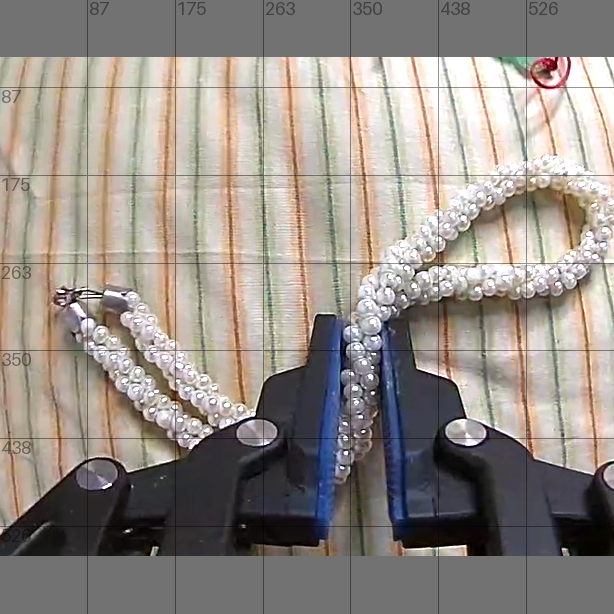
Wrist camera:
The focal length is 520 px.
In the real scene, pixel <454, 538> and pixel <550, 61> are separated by 5.2 in, point to point.
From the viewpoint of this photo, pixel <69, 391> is 5.2 in away.
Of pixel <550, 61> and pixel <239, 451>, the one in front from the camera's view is pixel <239, 451>.
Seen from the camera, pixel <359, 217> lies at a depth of 5.1 in.
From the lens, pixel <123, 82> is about 5.4 in away.
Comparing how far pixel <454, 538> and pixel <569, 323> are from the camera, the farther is pixel <569, 323>.
